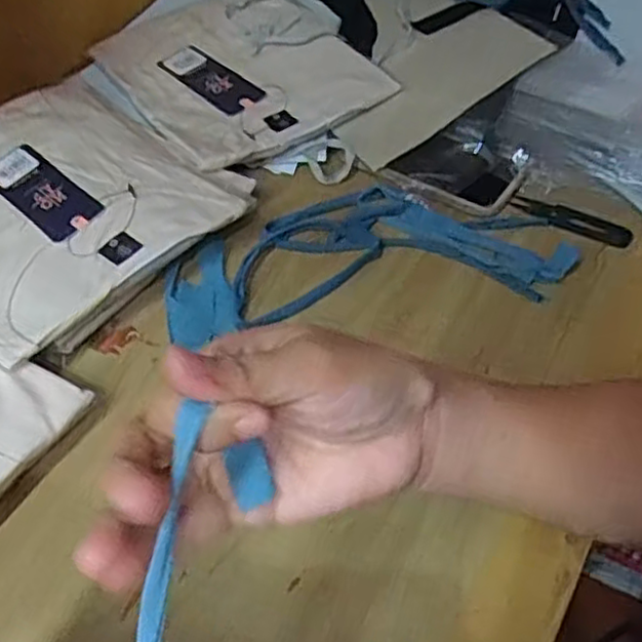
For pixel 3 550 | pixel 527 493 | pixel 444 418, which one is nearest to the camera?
pixel 444 418

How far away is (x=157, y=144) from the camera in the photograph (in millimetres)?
610

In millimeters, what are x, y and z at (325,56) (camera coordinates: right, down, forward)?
(4, -253, 688)

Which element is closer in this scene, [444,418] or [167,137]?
[444,418]

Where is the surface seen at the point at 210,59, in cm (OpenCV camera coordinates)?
(-10.8, -25.7, 70.4)

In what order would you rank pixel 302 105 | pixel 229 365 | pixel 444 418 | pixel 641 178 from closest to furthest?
pixel 229 365
pixel 444 418
pixel 641 178
pixel 302 105

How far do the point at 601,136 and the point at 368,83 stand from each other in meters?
0.209

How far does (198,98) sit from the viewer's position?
668 millimetres

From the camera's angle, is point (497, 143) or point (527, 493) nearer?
point (527, 493)

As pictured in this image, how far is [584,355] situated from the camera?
527 mm

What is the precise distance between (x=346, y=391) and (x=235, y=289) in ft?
1.092

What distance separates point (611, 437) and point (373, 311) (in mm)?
271

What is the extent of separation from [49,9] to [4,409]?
1.487ft

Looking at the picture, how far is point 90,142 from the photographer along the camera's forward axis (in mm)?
593

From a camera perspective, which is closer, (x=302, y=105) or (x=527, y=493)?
(x=527, y=493)

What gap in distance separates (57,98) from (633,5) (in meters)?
0.549

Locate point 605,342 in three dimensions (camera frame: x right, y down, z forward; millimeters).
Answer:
(206, 15, 530)

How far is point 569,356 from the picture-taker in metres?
0.529

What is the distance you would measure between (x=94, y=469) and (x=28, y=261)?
16.1 cm

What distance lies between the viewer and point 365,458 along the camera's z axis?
0.812 feet

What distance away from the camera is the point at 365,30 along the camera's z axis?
2.363 feet

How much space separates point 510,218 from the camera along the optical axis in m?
0.607

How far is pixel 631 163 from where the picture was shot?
0.599 meters
